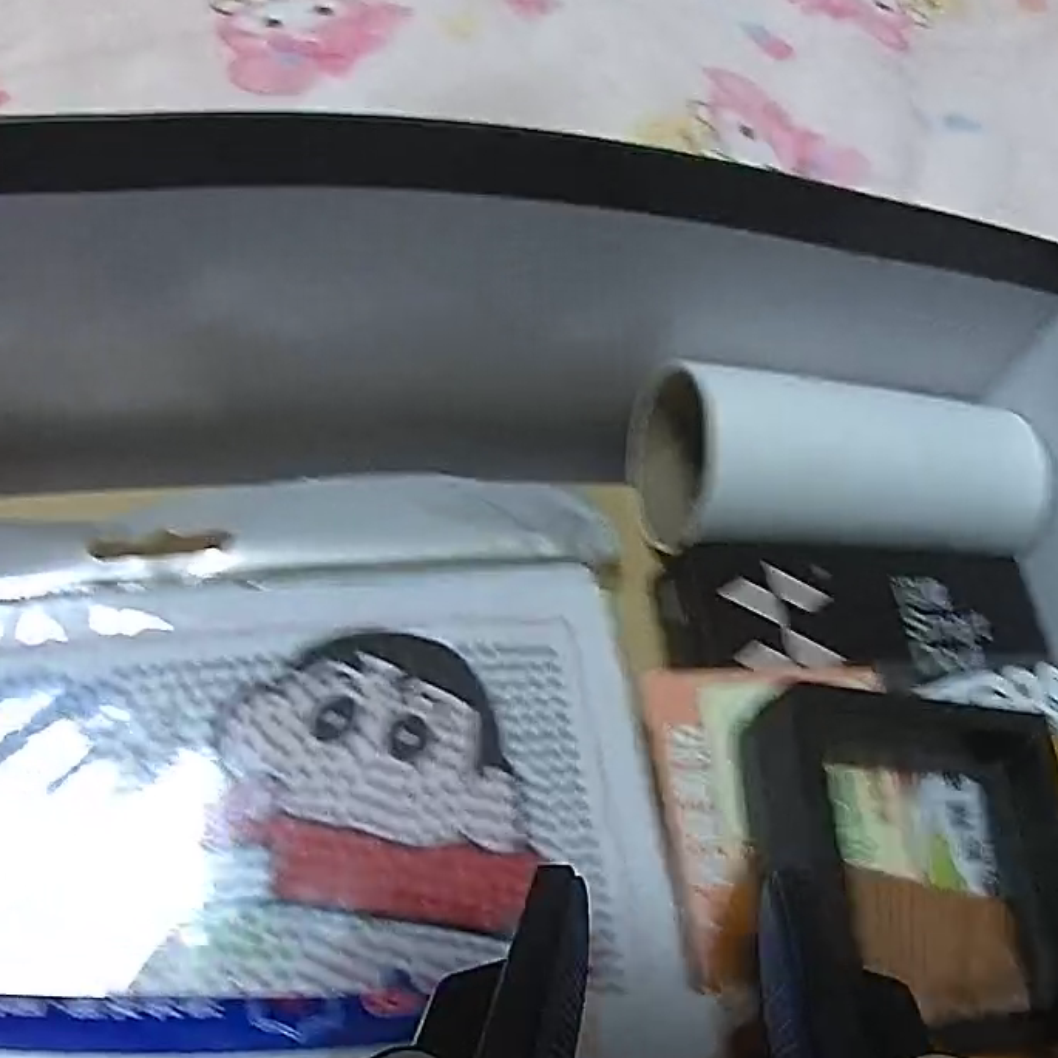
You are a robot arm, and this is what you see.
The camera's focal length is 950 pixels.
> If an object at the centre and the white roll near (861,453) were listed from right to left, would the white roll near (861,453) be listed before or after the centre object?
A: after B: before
B: before
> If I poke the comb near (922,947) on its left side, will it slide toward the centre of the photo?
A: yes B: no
B: no
